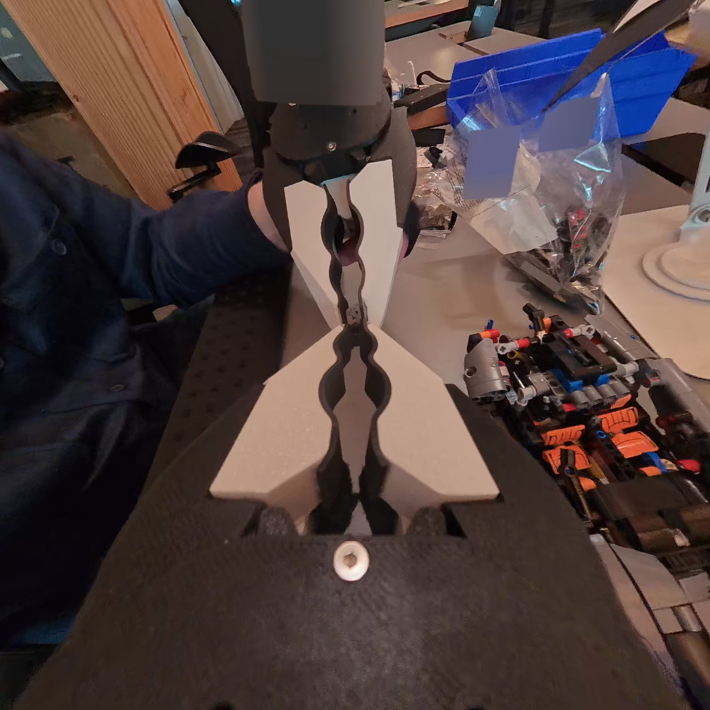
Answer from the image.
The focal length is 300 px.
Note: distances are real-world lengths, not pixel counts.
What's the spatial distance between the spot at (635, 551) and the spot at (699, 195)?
36.1 centimetres
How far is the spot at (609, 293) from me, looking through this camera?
28.8 centimetres
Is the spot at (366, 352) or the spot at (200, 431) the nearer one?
The spot at (366, 352)
